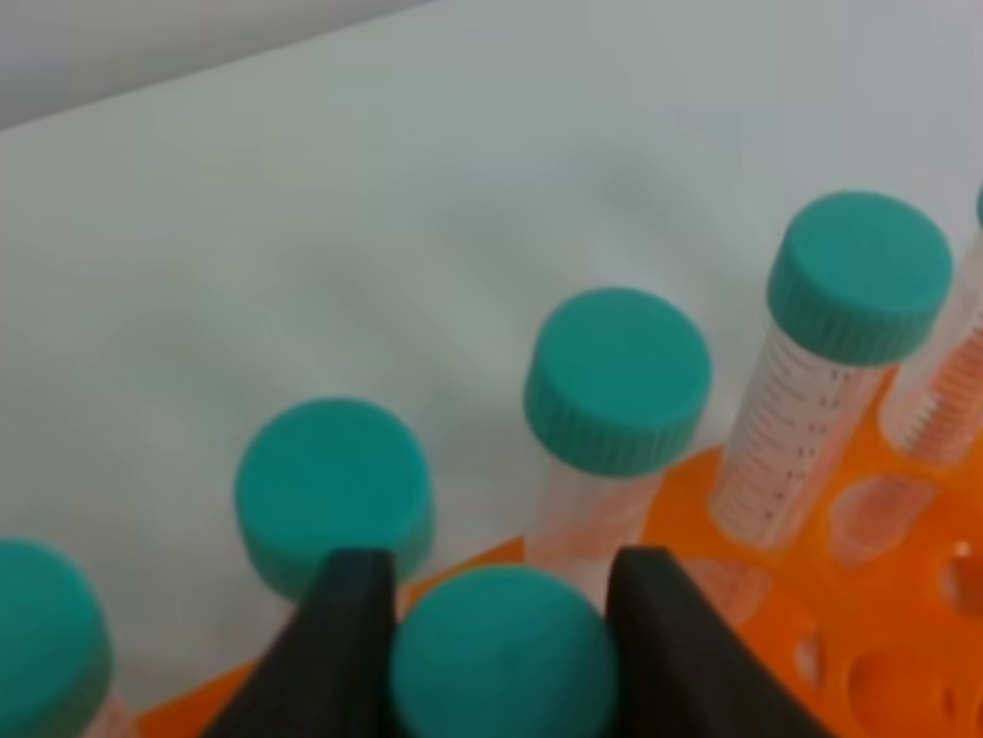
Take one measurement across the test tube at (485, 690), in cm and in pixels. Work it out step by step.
Real size ≈ 1.9 cm
Opposite edges: (391, 690), (617, 690)
Apparent size = 617 - 391 = 226 px
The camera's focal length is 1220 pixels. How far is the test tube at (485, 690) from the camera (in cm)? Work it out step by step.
Distance = focal length × real size / apparent size = 1220 × 1.9 / 226 = 10.3 cm
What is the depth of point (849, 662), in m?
0.198
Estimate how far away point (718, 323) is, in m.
0.293
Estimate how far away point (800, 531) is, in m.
0.199
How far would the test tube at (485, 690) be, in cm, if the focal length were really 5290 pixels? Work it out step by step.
Distance = focal length × real size / apparent size = 5290 × 1.9 / 226 = 44.5 cm
